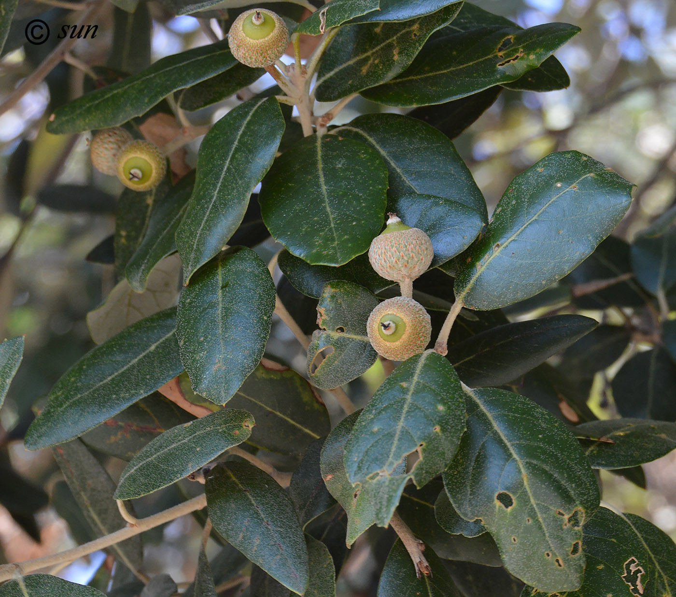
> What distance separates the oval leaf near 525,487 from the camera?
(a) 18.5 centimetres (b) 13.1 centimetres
a
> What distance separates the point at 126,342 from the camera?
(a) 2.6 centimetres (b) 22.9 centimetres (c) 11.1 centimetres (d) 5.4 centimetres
b
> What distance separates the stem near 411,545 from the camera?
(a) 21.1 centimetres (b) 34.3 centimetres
a
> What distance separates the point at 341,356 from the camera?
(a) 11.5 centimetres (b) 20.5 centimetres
b
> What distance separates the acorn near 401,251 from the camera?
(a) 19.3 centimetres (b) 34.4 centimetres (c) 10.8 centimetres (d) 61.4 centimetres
a
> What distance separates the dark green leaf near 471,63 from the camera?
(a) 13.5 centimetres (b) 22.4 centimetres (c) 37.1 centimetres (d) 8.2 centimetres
b
